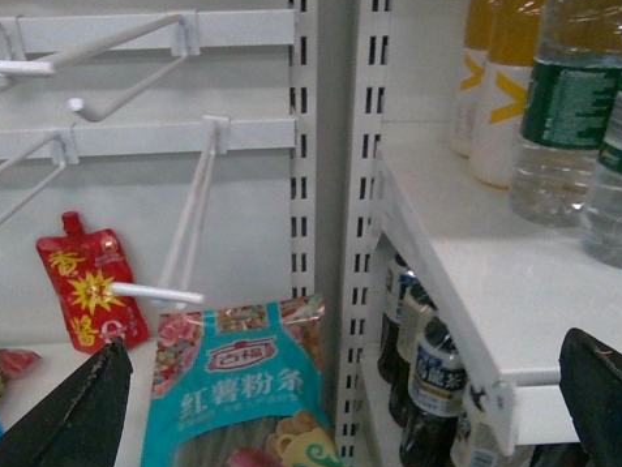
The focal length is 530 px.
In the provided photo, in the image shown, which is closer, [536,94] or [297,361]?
[536,94]

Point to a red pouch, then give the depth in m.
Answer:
(89, 292), 0.586 m

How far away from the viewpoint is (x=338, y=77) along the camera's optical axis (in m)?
0.559

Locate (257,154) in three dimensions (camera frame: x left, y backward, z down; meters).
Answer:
(0.057, -0.555, -0.083)

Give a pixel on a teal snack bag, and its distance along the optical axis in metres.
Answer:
(245,444), 0.453 metres

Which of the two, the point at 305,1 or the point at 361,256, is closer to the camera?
the point at 305,1

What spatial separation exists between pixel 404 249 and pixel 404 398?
210mm

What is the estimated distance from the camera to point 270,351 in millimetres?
557

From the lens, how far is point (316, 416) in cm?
49.3

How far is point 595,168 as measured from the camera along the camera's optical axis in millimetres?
344

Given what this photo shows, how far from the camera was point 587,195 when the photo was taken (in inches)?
13.99

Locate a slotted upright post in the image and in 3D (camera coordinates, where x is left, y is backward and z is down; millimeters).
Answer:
(361, 181), at (-56, -589, -57)

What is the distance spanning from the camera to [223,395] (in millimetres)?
506

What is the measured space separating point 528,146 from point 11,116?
0.459 metres

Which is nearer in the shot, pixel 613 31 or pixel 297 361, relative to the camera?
pixel 613 31

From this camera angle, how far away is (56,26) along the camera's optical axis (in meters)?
0.444

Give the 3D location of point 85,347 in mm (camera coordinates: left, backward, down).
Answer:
(266, -607, 135)

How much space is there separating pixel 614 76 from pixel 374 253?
338 mm

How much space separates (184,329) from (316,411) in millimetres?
206

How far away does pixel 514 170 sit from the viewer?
1.331 feet
